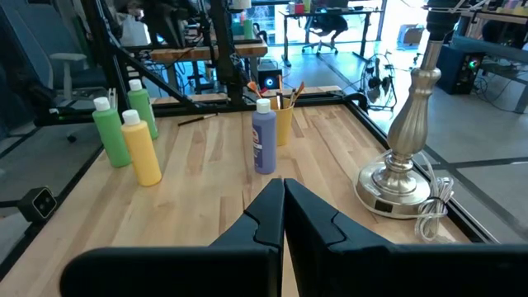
Prompt: Work out which of the yellow cup and the yellow paint bottle located at (134, 129) is closer to the camera.
Response: The closer one is the yellow paint bottle.

Prompt: The yellow paint bottle located at (134, 129): how wide (centimeters)?
Response: My estimate is 4.4cm.

Prompt: Planning a pinch grasp: is the purple bottle located at (265, 115) narrower than the 2cm finger gap? Yes or no?
Response: No

Prompt: Tell me the actual length of the yellow paint bottle located at (134, 129). [centimeters]
Response: around 16.3cm

Prompt: For this image, determine the depth of the purple bottle located at (265, 115). [centimeters]
Response: It's about 52.8cm away.

